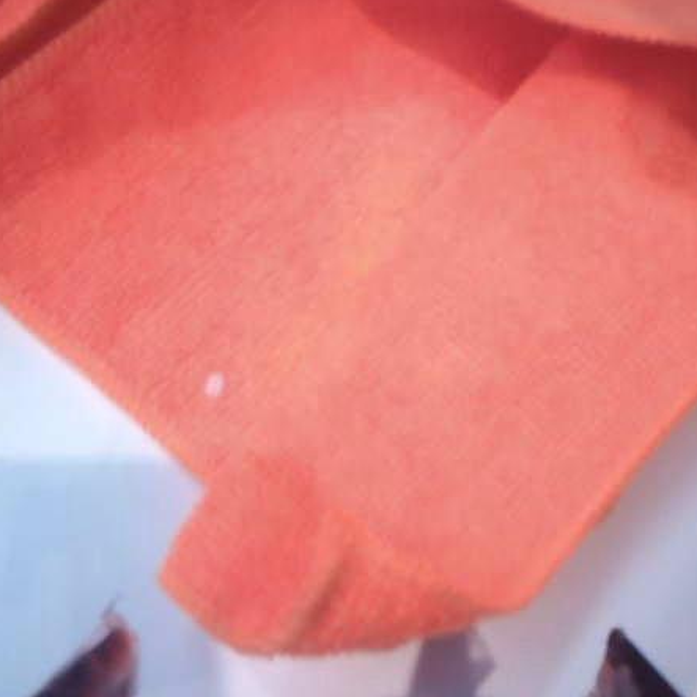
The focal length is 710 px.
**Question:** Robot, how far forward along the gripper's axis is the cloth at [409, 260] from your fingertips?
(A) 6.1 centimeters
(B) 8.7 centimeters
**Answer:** (B) 8.7 centimeters

